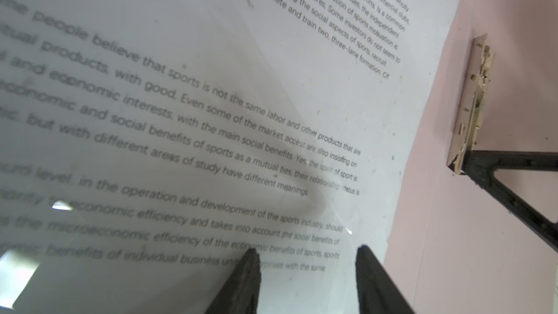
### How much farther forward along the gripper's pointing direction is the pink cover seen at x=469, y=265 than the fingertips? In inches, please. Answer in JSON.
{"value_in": 2.3}

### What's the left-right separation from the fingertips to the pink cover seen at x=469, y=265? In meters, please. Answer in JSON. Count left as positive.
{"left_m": -0.133}

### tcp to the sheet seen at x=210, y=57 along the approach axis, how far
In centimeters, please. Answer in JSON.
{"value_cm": 2.6}

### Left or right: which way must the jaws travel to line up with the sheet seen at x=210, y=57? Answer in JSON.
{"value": "left"}

